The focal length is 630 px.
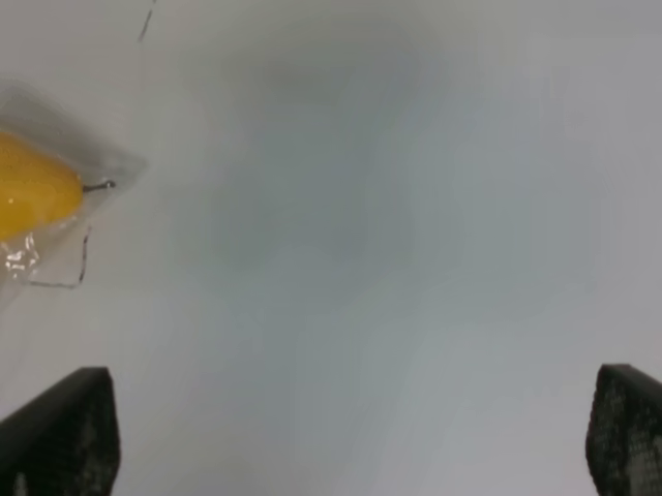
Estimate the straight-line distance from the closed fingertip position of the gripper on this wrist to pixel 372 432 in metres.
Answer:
0.272

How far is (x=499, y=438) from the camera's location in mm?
385

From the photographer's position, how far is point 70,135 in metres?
0.425

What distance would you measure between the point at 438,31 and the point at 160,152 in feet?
0.742

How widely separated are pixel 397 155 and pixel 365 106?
44 mm

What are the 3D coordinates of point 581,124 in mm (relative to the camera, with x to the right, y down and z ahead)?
(182, -91, 466)

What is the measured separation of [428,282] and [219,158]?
164 mm

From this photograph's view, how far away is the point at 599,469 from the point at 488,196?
332 mm

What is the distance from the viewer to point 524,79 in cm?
47.4

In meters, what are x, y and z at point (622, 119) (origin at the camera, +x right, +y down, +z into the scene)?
(0.214, -0.096, 0.471)

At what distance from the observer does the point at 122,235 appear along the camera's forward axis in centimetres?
40.5

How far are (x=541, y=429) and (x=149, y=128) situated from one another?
321 millimetres

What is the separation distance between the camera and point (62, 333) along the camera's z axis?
0.382 meters

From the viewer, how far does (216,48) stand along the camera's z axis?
18.02 inches

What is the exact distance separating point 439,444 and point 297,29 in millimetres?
308

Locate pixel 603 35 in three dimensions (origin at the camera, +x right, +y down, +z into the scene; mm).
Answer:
(210, -166, 494)

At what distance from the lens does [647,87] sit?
0.482 m

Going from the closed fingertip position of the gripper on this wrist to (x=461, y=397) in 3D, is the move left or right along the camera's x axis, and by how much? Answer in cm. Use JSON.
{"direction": "right", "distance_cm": 7.7}

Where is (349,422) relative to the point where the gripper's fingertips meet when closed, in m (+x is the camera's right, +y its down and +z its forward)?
(0.007, 0.074, 0.259)

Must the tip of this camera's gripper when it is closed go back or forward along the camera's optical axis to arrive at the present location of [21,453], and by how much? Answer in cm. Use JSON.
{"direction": "back", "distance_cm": 2.9}

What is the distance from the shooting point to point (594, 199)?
1.463 feet

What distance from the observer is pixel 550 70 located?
1.571 feet
